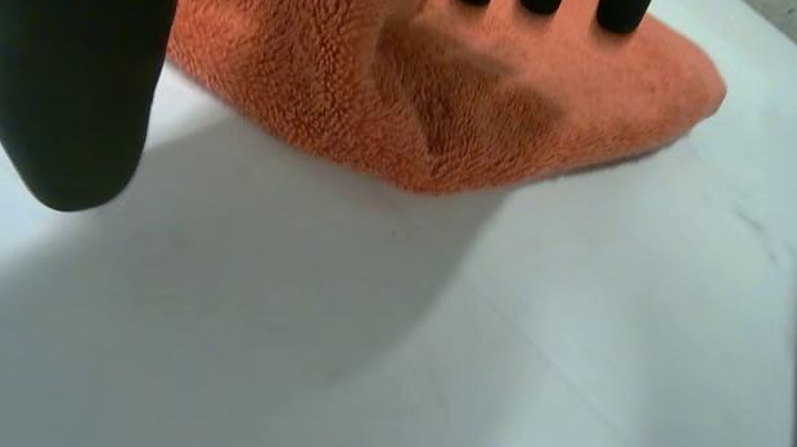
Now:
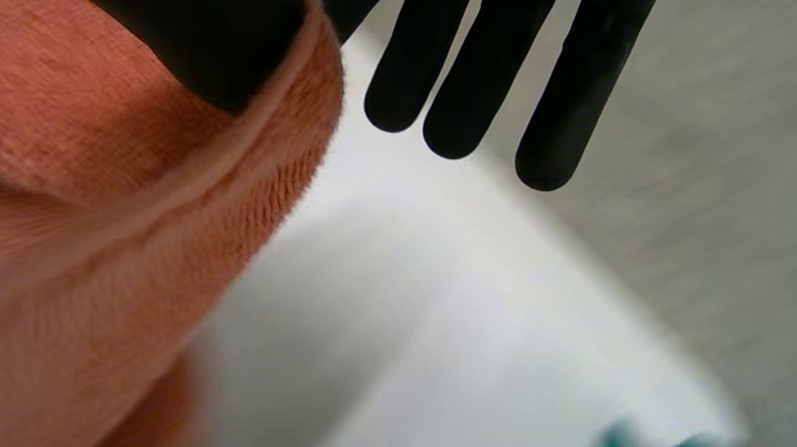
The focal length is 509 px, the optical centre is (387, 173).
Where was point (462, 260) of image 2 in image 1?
[693, 18]
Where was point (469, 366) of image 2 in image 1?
[733, 104]
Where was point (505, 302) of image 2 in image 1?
[746, 61]
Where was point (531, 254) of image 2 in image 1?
[754, 28]
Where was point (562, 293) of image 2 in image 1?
[796, 64]
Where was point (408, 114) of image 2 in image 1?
moved
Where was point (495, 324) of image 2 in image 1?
[743, 76]
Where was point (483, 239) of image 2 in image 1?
[705, 6]
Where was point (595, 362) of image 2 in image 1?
out of view
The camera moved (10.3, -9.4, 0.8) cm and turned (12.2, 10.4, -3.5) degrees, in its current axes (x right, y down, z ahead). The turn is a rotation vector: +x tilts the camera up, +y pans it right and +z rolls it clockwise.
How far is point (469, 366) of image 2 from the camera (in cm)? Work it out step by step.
In image 1: (733, 104)
Lens distortion: small
Corrected for the turn = (733, 104) rotated by (-12.2, -10.4, 3.5) degrees = (611, 231)
Shift in x = 611 - 469 = 142 px
Pixels from centre = 611 - 387 = 224 px
Depth = (focal length * move right - pixels from centre * move ahead) / shift = (509 * 10.3 - 224 * 0.8) / 142 = (5242.7 - 179.2) / 142 = 5063.5 / 142 = 35.7 cm
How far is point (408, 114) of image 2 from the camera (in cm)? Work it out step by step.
In image 1: it moved, so can't triangulate
Depth ≈ 13.7 cm
